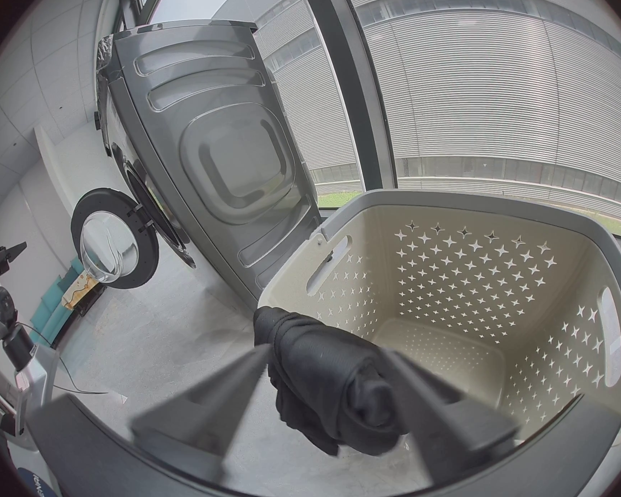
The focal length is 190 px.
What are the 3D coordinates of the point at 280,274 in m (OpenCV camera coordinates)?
(-0.033, 0.028, 0.201)

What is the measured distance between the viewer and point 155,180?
261 millimetres

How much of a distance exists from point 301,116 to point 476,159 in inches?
27.27

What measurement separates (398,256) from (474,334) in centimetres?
26.6

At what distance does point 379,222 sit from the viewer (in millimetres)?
298

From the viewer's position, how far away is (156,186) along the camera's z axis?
26.7 centimetres

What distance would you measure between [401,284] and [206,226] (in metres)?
0.42

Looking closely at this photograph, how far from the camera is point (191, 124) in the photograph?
0.28m

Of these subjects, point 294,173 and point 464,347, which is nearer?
point 464,347

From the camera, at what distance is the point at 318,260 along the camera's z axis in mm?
245

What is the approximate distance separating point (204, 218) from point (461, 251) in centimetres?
46.0

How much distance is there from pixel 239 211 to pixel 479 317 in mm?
554

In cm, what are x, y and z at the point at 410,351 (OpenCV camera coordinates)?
(23.4, 24.3, 36.9)

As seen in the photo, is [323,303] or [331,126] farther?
[331,126]

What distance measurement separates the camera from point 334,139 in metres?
0.70

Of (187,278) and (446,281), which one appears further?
(187,278)

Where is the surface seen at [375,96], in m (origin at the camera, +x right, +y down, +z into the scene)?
(0.204, -0.498, 0.483)

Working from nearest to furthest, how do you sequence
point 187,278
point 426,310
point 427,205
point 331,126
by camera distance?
point 427,205 < point 426,310 < point 331,126 < point 187,278

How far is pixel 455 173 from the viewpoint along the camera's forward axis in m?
0.52

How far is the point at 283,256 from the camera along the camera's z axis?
1.722 ft

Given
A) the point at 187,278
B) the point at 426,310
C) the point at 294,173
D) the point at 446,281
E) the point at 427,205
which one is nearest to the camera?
the point at 427,205

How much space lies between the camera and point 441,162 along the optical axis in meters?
0.53

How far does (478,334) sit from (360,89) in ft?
2.28
